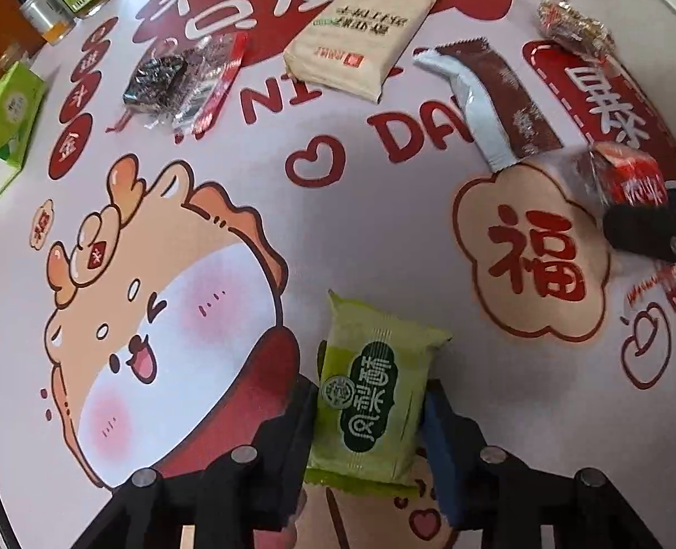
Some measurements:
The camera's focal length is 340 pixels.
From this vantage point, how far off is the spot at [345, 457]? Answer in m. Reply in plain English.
Somewhere near 0.103 meters.
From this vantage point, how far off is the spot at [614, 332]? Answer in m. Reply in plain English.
Somewhere near 0.122 meters.
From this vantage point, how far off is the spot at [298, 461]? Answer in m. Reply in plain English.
Somewhere near 0.080 meters.
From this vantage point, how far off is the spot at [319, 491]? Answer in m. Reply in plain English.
Somewhere near 0.124 meters.
